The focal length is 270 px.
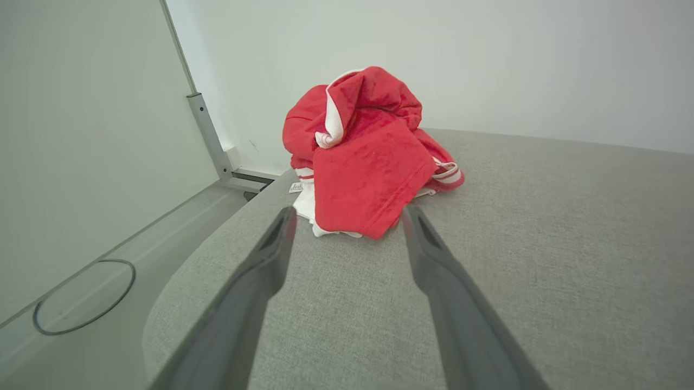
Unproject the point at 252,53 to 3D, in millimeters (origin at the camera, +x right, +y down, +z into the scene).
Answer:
(-285, -470, 786)

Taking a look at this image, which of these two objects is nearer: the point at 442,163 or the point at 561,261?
the point at 561,261

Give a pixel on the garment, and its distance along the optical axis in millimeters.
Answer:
[368,157], 269 millimeters

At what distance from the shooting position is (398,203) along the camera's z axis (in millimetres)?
267

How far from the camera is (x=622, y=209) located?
25.3 cm

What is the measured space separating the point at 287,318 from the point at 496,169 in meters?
0.31

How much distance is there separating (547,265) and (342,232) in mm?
186

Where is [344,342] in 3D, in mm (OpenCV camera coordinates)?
(-2, 102, 198)

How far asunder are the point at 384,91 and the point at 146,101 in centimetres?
78.1

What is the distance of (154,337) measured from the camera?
220mm

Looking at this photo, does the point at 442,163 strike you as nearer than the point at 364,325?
No

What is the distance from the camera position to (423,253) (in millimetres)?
86

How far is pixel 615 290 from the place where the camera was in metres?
0.19

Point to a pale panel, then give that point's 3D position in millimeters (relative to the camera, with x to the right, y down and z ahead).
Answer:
[81, 136], at (-647, -176, 609)

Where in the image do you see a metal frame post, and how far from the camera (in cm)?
(209, 136), 93.4 cm

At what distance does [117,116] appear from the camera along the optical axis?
2.219 ft

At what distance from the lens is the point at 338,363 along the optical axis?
18.8 centimetres

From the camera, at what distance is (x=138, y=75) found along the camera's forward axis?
2.318 ft

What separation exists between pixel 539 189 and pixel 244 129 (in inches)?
36.79

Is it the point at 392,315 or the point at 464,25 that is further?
the point at 464,25
